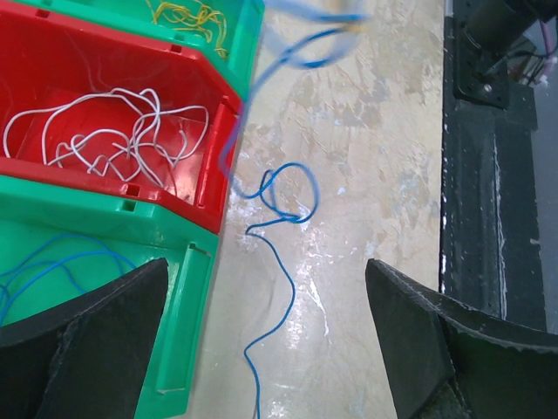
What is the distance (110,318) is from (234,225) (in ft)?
0.65

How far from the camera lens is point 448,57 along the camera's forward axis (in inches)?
16.54

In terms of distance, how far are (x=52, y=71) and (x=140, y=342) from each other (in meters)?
0.26

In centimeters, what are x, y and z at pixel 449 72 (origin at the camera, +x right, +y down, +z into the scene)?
(20.1, -17.1, 41.2)

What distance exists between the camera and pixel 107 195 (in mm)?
202

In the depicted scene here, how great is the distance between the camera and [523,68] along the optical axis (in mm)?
433

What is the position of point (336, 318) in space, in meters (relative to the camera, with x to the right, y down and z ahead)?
(0.044, 0.090, 0.289)

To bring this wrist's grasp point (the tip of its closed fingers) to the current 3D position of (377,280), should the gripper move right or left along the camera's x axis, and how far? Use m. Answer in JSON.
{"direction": "right", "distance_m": 0.045}

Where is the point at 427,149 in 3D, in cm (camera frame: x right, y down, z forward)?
(15.6, -6.8, 36.9)

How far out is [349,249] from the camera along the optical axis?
1.022 feet

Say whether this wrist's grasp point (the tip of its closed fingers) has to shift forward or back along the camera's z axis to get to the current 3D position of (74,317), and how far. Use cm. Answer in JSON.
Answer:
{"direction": "back", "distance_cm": 6.3}

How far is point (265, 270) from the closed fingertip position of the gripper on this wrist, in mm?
143

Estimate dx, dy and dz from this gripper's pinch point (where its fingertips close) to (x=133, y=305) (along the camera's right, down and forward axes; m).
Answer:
(-0.043, 0.007, -0.034)

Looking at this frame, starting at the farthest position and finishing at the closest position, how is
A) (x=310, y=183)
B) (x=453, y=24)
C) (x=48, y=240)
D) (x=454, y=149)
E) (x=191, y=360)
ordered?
(x=453, y=24) > (x=454, y=149) > (x=310, y=183) > (x=48, y=240) > (x=191, y=360)

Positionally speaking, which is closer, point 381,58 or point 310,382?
point 310,382

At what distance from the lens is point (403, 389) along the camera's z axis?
106mm

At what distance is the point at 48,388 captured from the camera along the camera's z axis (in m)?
0.07

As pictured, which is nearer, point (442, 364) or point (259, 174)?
point (442, 364)

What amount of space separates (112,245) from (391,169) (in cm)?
26.9

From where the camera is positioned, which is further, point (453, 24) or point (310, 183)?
point (453, 24)

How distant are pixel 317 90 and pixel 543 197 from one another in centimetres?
27.8

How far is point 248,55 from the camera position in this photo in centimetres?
31.1

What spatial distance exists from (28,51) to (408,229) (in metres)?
0.35

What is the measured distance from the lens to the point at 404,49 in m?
0.41

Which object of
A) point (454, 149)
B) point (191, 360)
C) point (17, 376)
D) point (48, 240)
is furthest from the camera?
point (454, 149)

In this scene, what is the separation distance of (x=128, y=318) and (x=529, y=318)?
1.190 ft

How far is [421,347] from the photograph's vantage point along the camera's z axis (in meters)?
0.09
